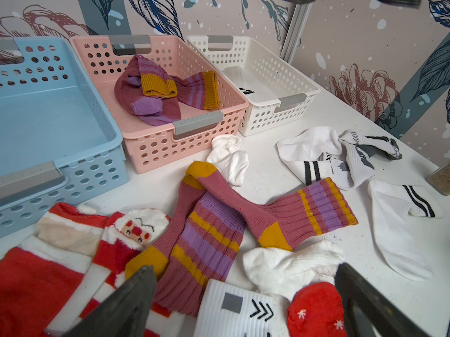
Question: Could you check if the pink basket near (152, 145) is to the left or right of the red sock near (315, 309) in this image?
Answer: left

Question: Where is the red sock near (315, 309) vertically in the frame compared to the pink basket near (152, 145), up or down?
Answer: down

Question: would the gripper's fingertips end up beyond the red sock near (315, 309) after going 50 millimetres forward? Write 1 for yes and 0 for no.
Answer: 0

